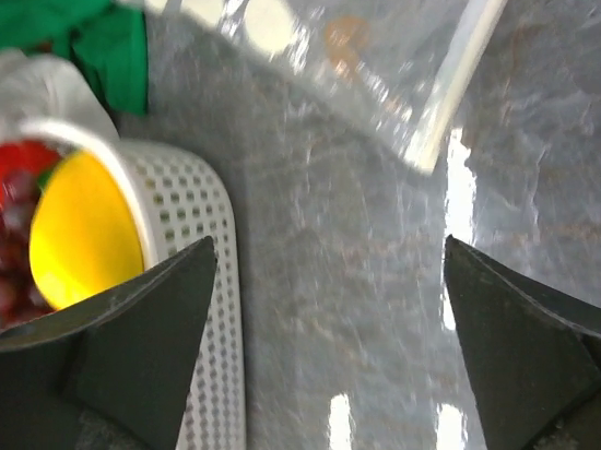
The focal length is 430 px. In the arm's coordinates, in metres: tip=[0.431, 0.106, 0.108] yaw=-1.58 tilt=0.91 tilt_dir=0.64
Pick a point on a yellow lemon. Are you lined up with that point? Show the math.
Yellow lemon: pixel (85, 244)
Going straight down, the gripper lands at: (440, 203)
Error right in the image: about -0.148 m
Error up in the image: about -0.021 m
Image right, in the arm's axes = (cos(yaw), sin(yaw)) = (cos(-1.58), sin(-1.58)) = (-0.009, -1.000)
Image up, in the arm's axes = (-sin(yaw), cos(yaw)) = (1.000, -0.009)
Move = error right * image right + error up * image up = -0.148 * (-0.009, -1.000) + (-0.021) * (1.000, -0.009) = (-0.020, 0.148) m
Goal = tip + move = (0.431, 0.106) + (-0.020, 0.148) = (0.411, 0.254) m
Length of the move = sqrt((-0.020)^2 + 0.148^2) = 0.149 m
Lined up (within 0.02 m)? 0.149 >= 0.02, so no
